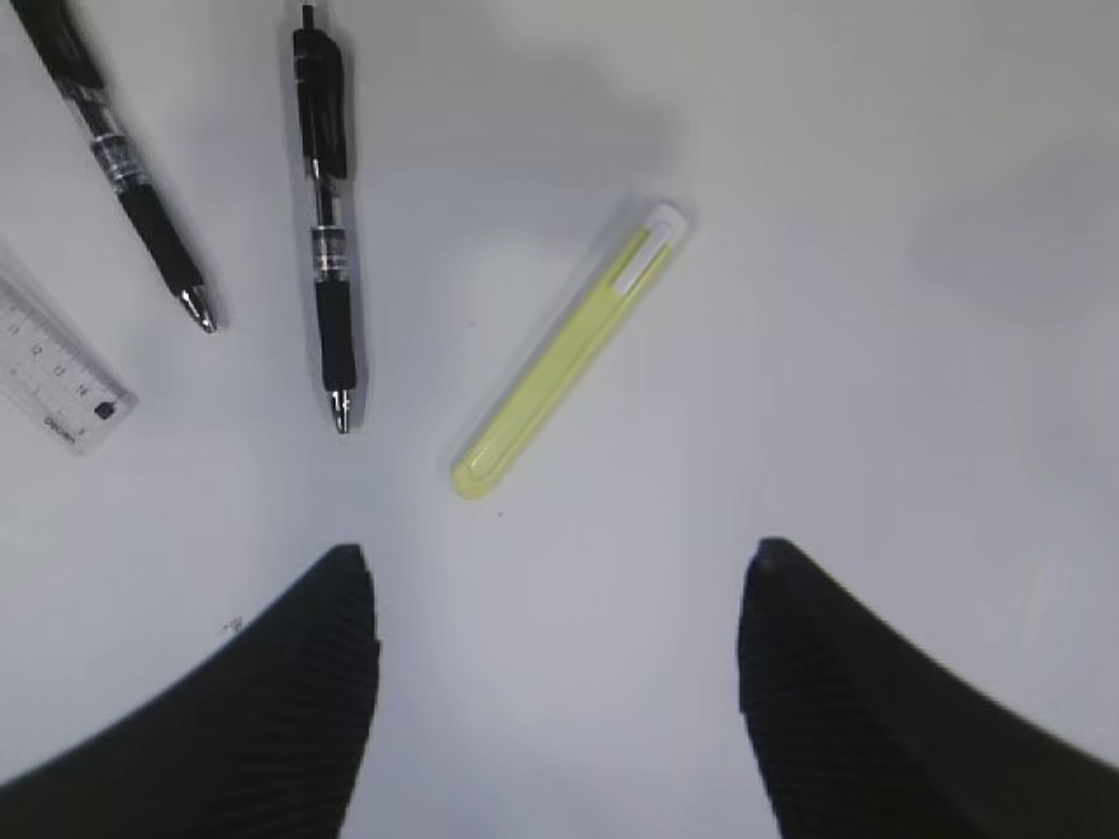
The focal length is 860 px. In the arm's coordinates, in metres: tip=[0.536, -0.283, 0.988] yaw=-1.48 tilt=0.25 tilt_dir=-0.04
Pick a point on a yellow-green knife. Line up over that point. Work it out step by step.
Yellow-green knife: pixel (570, 348)
Spot straight below the gripper: (525, 362)
Offset right in the image: about 0.017 m
Offset up in the image: about 0.006 m
Image right, in the arm's axes = (cos(yaw), sin(yaw)) = (cos(-1.48), sin(-1.48)) = (0.091, -0.996)
Image up, in the arm's axes = (-sin(yaw), cos(yaw)) = (0.996, 0.091)
Move = offset right * image right + offset up * image up = 0.017 * (0.091, -0.996) + 0.006 * (0.996, 0.091) = (0.008, -0.016) m
Goal = tip + move = (0.536, -0.283) + (0.008, -0.016) = (0.544, -0.299) m
Length of the move = sqrt(0.008^2 + (-0.016)^2) = 0.018 m
Lined up before the move (within 0.02 m)? 0.018 < 0.02, so yes
